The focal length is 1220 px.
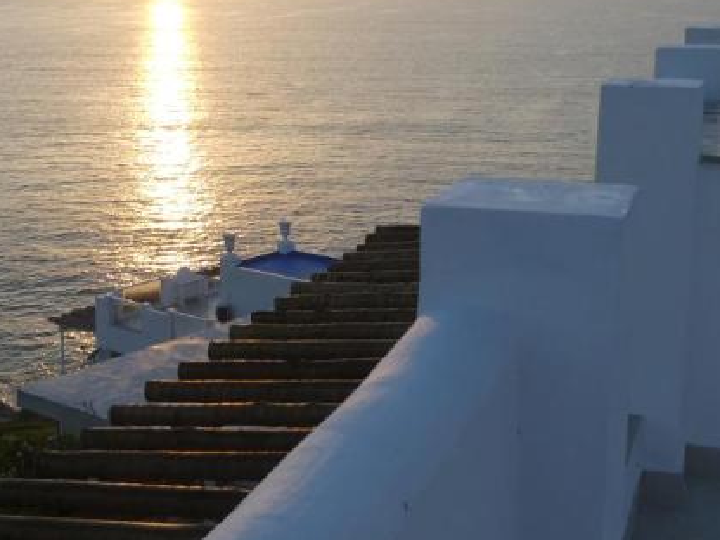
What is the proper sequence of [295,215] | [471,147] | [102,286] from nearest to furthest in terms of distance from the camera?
[102,286] → [295,215] → [471,147]

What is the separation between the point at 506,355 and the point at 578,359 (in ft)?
0.68

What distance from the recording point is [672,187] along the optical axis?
6.34 meters

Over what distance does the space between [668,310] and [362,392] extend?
4339mm

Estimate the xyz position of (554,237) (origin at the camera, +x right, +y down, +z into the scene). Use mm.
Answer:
(460, -79, 2981)

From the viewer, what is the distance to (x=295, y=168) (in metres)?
70.0

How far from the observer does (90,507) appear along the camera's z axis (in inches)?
130

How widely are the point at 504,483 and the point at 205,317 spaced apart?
29.0 m

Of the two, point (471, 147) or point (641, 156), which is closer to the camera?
point (641, 156)

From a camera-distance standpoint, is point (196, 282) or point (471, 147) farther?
point (471, 147)

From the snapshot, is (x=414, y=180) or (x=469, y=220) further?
(x=414, y=180)

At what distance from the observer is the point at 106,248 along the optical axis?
53.3 m

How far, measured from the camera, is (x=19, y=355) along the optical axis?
4081 cm

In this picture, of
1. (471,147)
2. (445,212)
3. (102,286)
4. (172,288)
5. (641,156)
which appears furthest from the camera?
(471,147)

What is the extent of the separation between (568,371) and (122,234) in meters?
54.2

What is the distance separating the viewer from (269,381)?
4013 mm

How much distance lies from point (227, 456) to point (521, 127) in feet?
258

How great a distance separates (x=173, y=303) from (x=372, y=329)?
96.9 feet

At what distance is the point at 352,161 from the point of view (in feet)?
231

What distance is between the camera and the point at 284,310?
5236mm

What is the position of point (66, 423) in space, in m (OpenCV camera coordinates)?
(-5.57, 2.91, 22.92)

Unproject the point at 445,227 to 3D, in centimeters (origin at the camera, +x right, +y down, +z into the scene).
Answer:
(21, -11, 303)

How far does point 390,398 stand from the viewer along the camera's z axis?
247 cm
